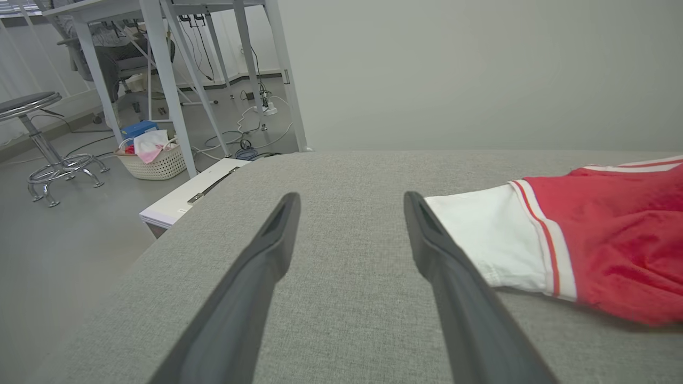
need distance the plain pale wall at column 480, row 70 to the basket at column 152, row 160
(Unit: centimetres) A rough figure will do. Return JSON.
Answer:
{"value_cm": 128}
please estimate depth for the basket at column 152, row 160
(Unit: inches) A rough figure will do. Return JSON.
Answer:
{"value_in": 45}
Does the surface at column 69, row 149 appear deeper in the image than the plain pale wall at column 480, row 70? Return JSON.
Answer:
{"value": true}
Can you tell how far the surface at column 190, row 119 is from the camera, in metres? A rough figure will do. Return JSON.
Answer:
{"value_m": 2.08}
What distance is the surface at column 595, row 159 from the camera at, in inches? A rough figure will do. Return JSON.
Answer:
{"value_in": 13}
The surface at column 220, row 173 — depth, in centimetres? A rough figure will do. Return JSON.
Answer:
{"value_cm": 84}
